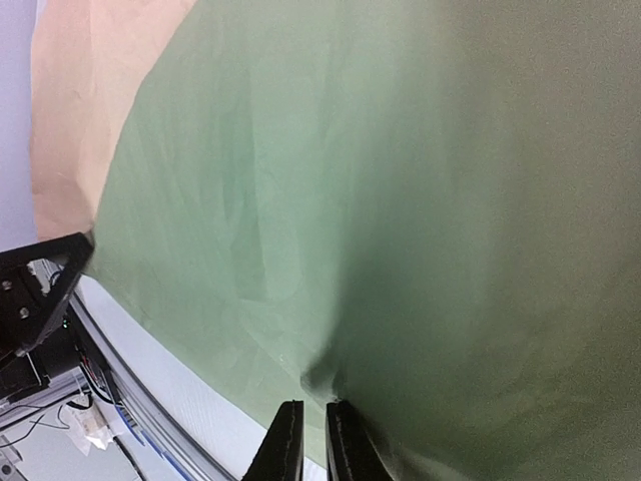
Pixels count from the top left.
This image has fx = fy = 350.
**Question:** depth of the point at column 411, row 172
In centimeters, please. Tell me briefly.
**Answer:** Roughly 6.7 cm.

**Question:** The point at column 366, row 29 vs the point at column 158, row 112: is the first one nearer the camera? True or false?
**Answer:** true

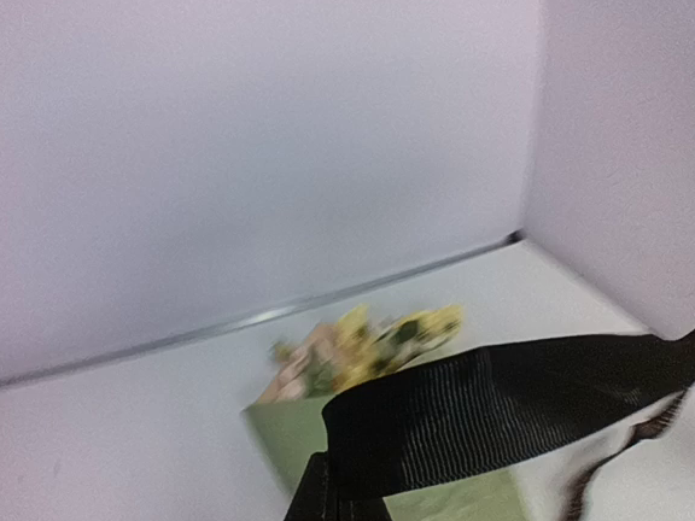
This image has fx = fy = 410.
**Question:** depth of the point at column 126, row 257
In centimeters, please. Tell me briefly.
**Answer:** Roughly 57.2 cm.

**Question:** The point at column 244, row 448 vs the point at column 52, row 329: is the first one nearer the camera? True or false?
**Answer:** true

